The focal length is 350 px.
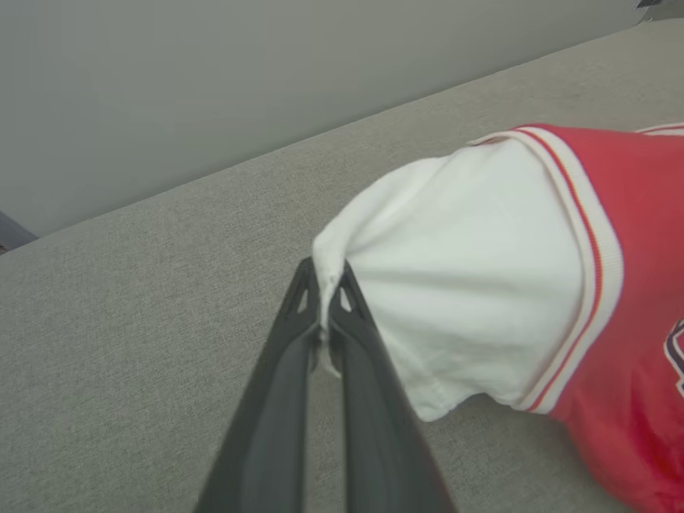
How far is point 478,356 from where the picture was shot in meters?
0.138

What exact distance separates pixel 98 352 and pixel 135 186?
380 millimetres

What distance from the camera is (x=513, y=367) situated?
14.4cm

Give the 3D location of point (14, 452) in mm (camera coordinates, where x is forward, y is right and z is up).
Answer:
(190, -200, -121)

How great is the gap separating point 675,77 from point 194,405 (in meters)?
0.570

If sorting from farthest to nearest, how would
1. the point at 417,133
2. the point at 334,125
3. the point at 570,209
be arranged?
1. the point at 334,125
2. the point at 417,133
3. the point at 570,209

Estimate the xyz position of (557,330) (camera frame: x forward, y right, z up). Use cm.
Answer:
(13.6, 8.0, -2.7)

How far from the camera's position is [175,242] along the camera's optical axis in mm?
264

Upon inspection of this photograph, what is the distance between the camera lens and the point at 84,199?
496mm

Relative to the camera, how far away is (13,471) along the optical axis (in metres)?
0.186

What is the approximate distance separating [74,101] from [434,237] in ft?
1.538

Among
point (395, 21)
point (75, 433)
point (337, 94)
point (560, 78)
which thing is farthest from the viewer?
point (337, 94)

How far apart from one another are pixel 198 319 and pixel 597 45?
1.778 feet

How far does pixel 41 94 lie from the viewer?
35.4 centimetres

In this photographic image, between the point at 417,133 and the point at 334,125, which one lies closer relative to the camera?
the point at 417,133

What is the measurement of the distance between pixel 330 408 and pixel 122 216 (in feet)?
0.781

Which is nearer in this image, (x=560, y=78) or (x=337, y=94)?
(x=560, y=78)

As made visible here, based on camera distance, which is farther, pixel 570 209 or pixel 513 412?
pixel 513 412

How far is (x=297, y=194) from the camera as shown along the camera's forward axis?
0.945ft

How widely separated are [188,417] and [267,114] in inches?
16.97

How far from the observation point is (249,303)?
237 millimetres

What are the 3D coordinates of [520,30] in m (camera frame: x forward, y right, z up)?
(0.561, 0.286, 0.363)

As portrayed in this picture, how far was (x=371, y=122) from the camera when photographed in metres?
0.348
